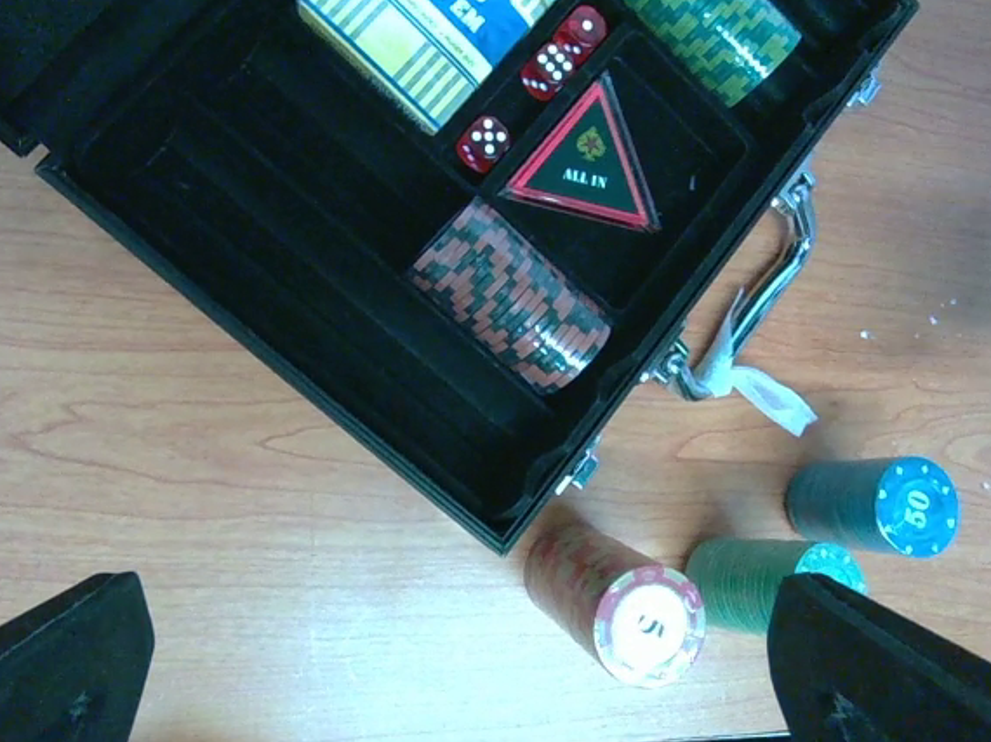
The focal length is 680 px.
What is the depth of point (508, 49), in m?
0.256
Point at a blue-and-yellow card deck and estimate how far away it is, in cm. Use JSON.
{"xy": [423, 19], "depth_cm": 24.6}
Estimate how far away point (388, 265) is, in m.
0.247
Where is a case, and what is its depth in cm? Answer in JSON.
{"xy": [211, 132], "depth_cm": 24.5}
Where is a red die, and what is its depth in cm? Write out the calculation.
Pixel: (485, 141)
Endpoints: (465, 164), (501, 124)
Apparent span = sqrt((501 - 465)^2 + (164 - 124)^2) = 54 px
Actual span: about 2.0 cm
Distance = focal length * actual span / apparent span = 680 * 2.0 / 54 = 25.2 cm
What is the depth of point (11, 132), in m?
0.199
